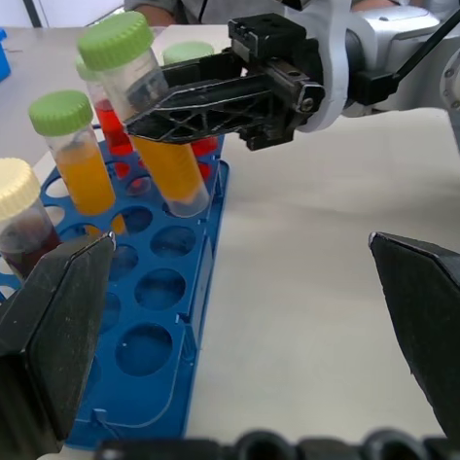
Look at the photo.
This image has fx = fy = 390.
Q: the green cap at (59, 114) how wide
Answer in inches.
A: 1.2 inches
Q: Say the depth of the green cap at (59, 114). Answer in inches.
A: 8.1 inches
